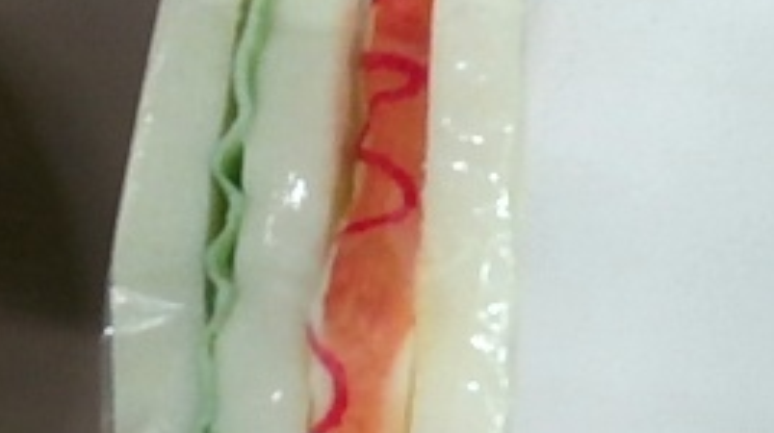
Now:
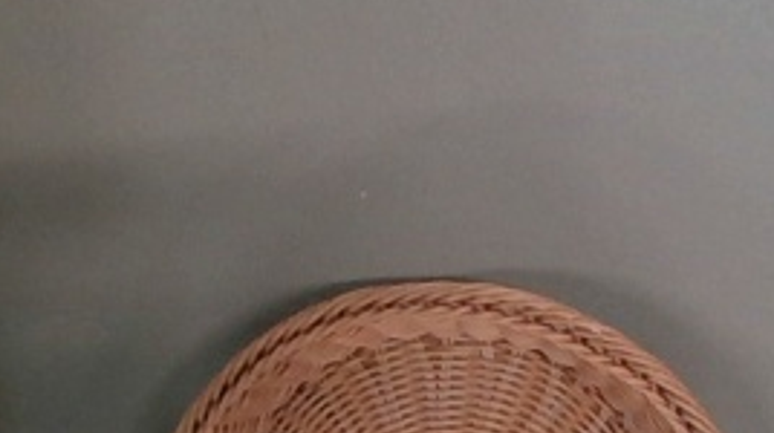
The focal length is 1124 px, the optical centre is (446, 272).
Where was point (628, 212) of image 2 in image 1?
out of view
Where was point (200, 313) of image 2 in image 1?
out of view
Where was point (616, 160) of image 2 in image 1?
out of view
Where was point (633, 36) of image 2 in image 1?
out of view
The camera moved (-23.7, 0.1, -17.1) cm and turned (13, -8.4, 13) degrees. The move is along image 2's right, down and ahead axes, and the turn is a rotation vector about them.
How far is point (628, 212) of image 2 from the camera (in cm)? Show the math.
Match in image 1: out of view, so can't triangulate
Depth ~ 54.0 cm
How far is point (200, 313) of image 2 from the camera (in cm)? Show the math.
Match in image 1: out of view, so can't triangulate
Depth ~ 56.7 cm
